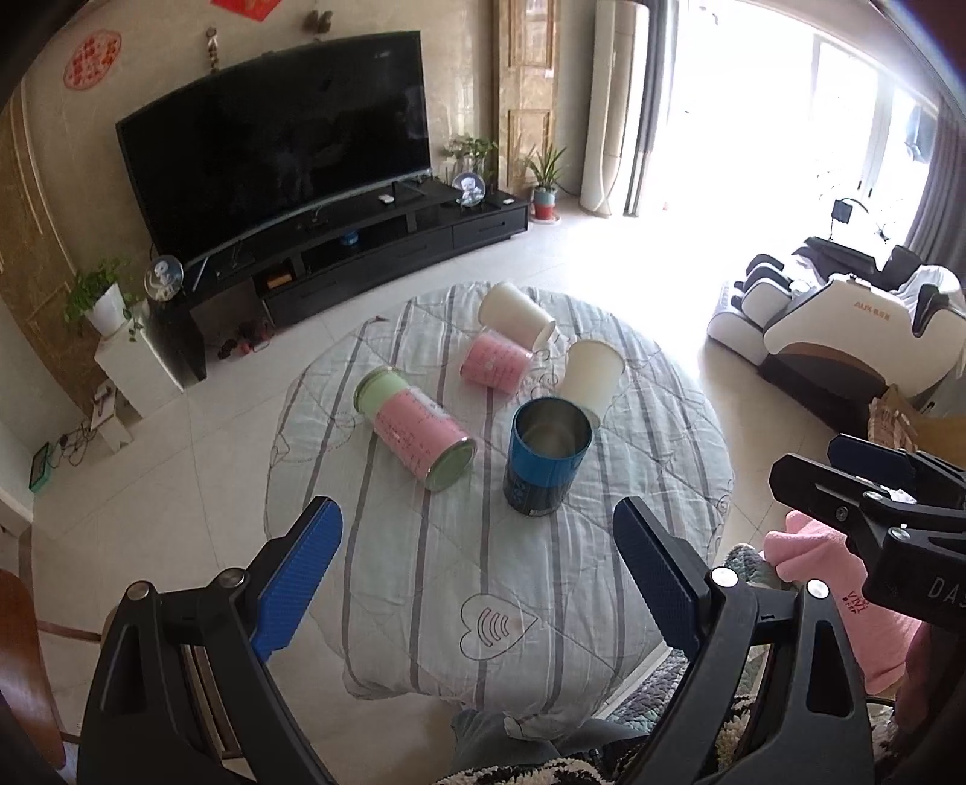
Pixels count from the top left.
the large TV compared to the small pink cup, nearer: The small pink cup
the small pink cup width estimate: 7.1 centimeters
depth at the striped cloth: 32.9 centimeters
